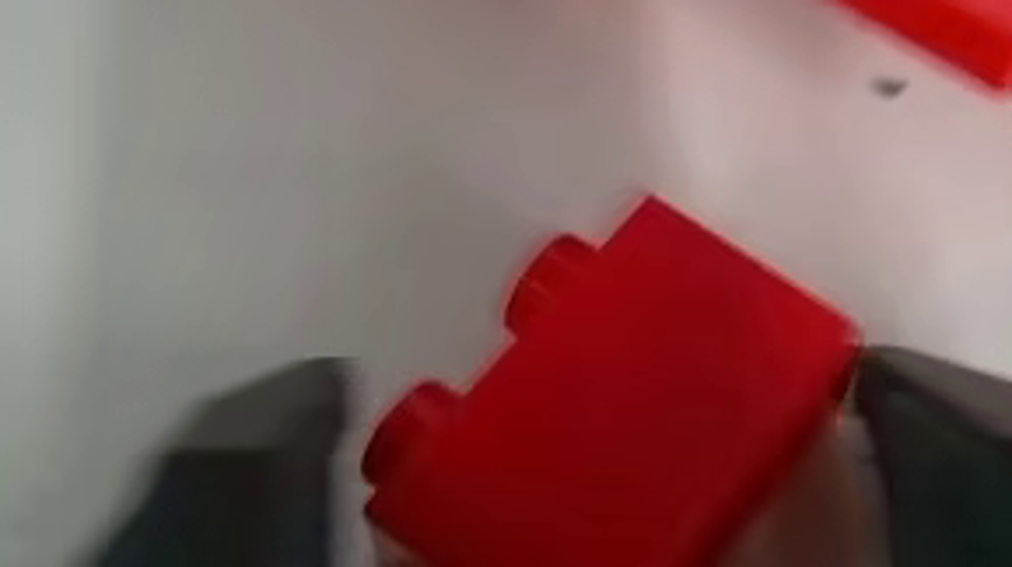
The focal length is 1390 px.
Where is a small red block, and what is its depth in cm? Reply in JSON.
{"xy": [611, 435], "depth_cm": 10.0}
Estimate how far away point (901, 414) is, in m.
0.096
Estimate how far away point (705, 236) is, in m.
0.107
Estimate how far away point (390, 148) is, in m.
0.128
